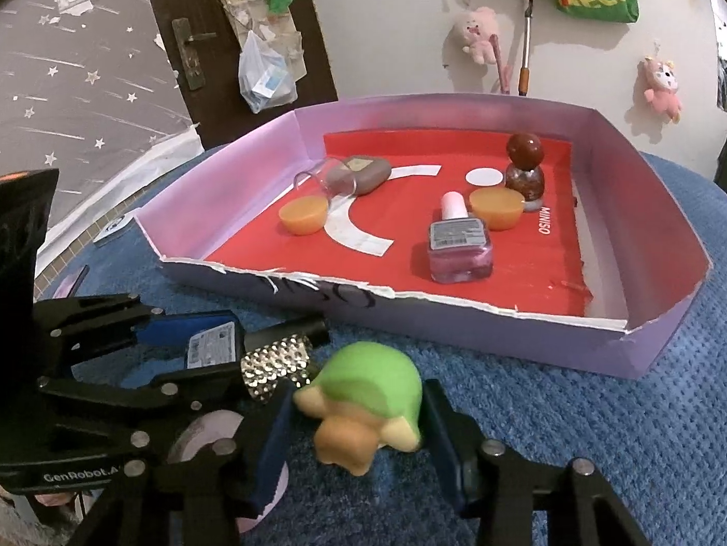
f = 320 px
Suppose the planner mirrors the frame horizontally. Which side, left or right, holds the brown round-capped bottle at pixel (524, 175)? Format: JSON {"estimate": "left"}
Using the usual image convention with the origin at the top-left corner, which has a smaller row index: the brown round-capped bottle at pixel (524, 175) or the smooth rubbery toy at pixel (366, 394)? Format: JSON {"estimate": "the brown round-capped bottle"}
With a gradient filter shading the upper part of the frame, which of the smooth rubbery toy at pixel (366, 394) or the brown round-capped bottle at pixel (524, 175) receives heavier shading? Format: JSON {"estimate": "the brown round-capped bottle"}
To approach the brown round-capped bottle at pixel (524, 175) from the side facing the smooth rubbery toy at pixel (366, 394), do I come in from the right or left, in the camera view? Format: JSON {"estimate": "left"}
